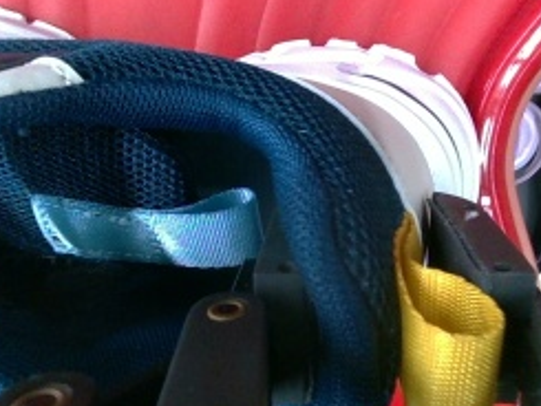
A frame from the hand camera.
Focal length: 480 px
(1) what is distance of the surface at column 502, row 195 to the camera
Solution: 16.0 cm.
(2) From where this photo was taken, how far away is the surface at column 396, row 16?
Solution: 15.8 cm.
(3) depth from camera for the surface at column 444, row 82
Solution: 15.3 cm.
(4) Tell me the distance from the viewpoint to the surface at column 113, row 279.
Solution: 11.9 cm.
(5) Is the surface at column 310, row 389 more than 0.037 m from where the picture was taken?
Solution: Yes.
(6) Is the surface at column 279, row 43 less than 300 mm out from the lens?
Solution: Yes.
